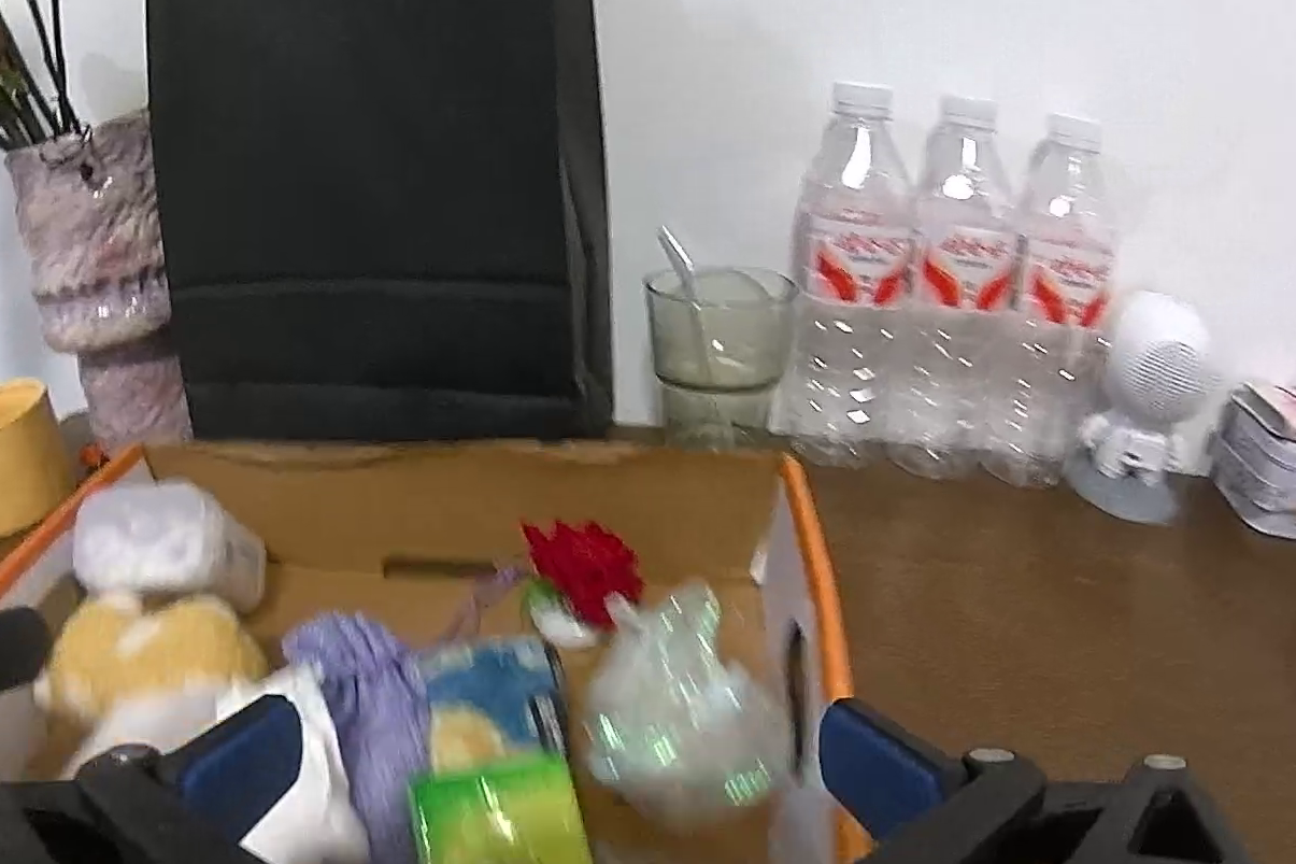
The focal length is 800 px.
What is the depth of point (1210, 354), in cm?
35.2
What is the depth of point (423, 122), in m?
0.354
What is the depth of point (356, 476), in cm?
37.1
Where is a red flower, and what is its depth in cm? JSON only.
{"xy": [588, 562], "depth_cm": 32.2}
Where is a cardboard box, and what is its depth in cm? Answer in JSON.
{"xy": [385, 533], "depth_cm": 38.7}
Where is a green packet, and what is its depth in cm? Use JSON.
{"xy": [504, 852], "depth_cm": 21.6}
